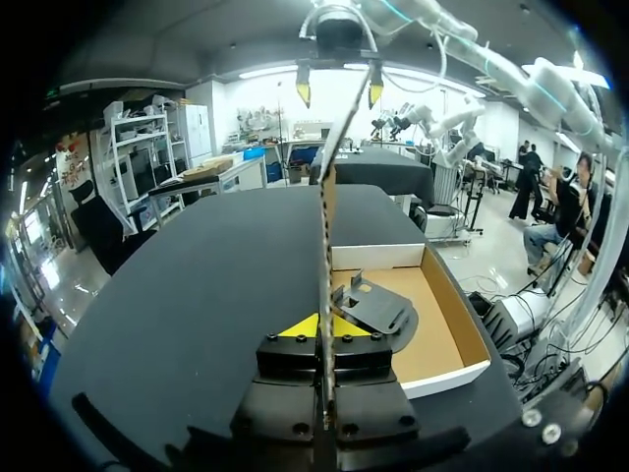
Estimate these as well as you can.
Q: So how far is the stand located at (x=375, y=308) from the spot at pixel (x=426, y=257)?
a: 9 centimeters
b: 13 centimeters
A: b
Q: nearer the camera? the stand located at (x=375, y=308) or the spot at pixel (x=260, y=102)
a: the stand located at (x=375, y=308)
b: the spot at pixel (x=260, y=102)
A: a
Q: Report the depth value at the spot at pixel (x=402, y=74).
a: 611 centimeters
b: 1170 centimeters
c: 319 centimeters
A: c
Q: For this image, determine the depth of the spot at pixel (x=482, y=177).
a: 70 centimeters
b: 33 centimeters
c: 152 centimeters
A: c
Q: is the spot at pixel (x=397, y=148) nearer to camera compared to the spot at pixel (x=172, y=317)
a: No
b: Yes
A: a
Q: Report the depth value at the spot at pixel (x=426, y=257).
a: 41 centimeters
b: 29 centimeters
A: b
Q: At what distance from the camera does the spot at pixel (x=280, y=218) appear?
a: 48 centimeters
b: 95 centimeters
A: a
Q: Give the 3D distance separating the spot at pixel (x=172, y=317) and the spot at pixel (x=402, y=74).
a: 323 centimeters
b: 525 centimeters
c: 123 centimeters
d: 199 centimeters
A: b
